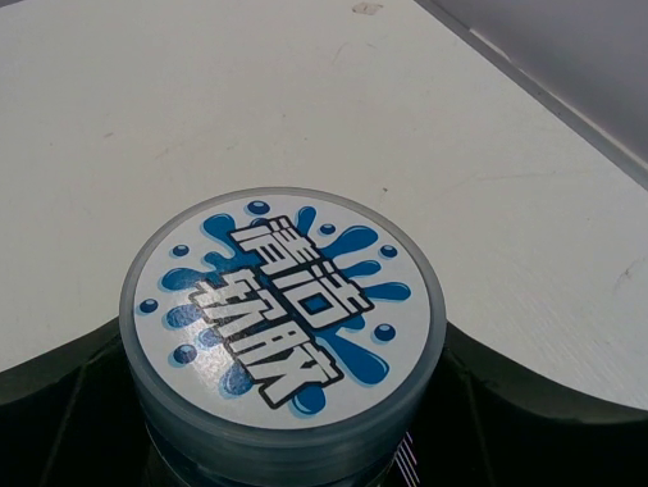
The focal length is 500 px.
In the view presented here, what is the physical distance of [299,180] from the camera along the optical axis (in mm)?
407

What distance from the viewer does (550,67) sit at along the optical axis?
0.47 metres

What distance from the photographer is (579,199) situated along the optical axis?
37.7cm

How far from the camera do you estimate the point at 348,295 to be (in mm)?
96

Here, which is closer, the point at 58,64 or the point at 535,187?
the point at 535,187

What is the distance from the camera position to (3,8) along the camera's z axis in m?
0.62

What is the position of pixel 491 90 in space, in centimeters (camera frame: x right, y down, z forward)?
(15.0, -13.8, 45.6)

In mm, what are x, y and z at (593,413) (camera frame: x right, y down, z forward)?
(36, 22, 67)

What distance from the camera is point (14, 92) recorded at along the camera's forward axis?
1.663 feet

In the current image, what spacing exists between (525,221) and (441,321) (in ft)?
0.99

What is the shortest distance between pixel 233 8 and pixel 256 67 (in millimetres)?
124

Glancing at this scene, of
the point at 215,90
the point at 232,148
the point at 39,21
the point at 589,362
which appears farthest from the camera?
the point at 39,21

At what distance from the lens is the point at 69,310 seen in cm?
34.6

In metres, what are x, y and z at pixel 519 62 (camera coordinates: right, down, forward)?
(0.193, -0.179, 0.501)

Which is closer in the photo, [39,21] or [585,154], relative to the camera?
[585,154]

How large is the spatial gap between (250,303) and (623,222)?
0.35 meters

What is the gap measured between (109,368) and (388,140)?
0.36 meters

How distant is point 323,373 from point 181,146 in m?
0.39

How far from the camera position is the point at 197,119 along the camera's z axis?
0.46 meters

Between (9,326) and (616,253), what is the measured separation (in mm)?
424

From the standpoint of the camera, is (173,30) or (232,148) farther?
(173,30)

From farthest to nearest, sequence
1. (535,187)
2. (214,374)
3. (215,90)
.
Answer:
(215,90)
(535,187)
(214,374)

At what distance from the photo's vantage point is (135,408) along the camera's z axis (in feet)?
0.37
